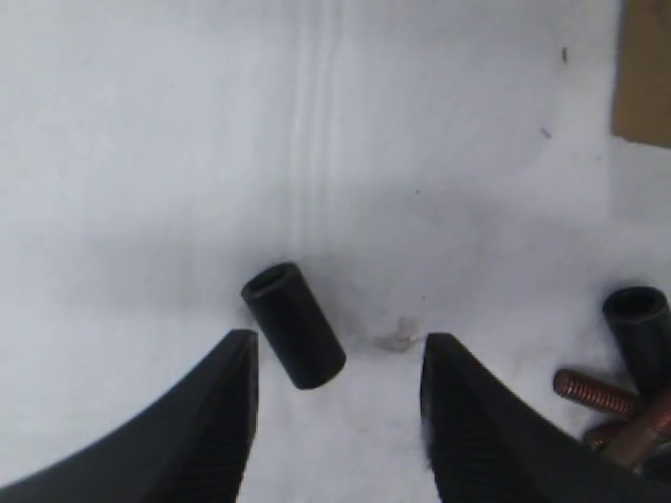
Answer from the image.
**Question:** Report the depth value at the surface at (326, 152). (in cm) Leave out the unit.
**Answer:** 14.8

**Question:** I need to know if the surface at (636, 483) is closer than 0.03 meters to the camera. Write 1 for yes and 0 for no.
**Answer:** 0

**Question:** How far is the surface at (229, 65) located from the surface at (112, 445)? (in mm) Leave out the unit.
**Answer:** 101

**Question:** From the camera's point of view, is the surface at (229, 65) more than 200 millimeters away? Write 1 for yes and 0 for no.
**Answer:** 0

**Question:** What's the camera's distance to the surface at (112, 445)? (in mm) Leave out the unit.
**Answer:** 70

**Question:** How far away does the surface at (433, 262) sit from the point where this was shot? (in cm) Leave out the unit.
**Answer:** 16.0

